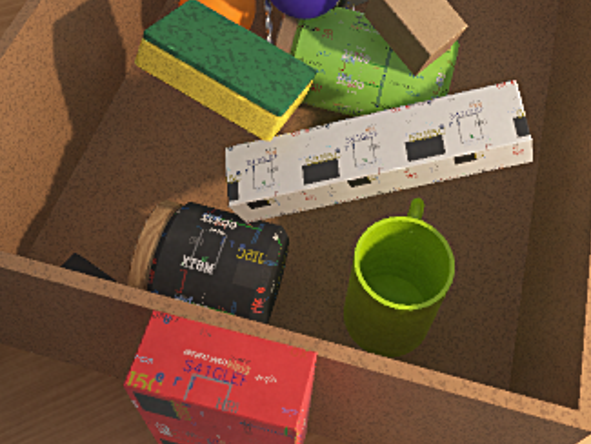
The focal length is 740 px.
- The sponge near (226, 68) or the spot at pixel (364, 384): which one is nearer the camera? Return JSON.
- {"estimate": "spot at pixel (364, 384)"}
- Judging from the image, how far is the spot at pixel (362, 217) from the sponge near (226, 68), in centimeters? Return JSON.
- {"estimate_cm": 19.2}
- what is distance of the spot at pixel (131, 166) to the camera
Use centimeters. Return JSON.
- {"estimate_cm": 64.2}
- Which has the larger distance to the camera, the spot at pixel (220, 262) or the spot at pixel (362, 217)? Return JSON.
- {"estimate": "spot at pixel (362, 217)"}
